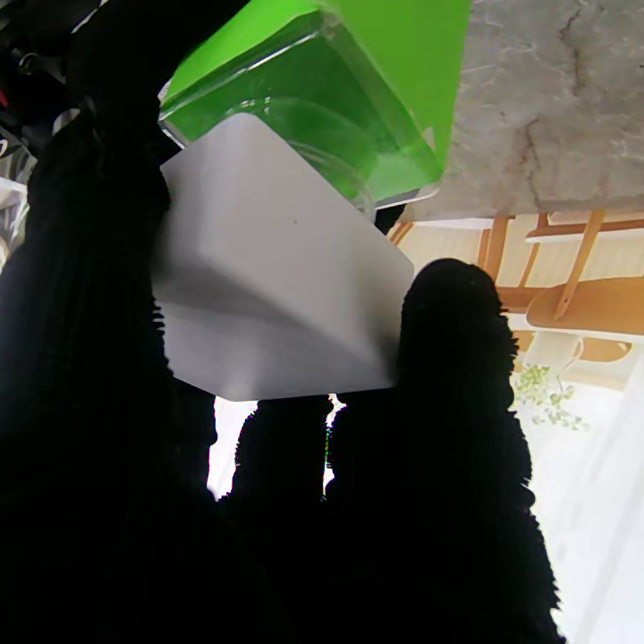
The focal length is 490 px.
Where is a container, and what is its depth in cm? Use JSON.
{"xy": [322, 89], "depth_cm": 12.1}
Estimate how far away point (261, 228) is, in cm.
8.3
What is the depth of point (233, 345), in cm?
9.8
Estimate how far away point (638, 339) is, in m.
0.400
